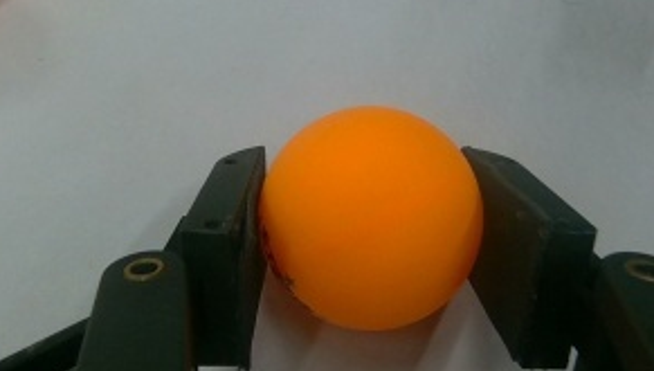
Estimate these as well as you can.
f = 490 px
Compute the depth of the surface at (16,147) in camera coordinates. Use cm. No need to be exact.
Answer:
12
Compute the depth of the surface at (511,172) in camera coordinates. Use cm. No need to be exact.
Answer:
9
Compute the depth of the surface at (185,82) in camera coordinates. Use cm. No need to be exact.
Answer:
13
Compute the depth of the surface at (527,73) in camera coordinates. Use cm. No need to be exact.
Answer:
14
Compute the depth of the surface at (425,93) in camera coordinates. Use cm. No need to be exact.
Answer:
14
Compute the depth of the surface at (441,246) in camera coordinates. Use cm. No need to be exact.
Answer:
7
